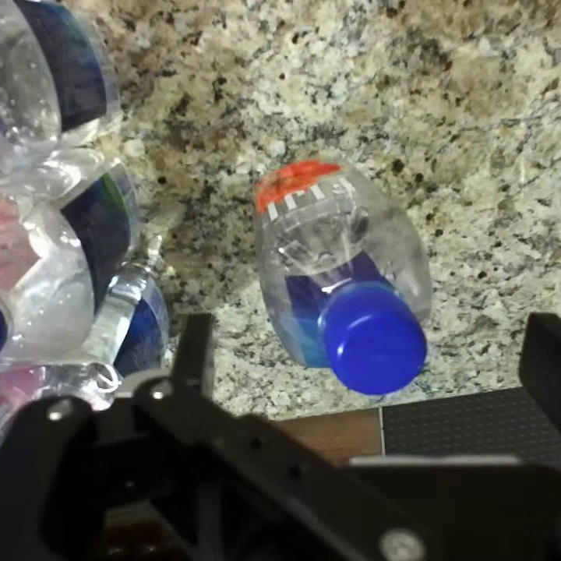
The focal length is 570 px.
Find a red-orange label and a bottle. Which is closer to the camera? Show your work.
Red-orange label: pixel (291, 180), depth ~ 27.8 cm
Bottle: pixel (343, 259), depth ~ 19.7 cm
Compare the depths: 19.7 < 27.8
Answer: bottle
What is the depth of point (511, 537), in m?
0.08
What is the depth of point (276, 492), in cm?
8.1
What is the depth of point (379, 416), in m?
0.40
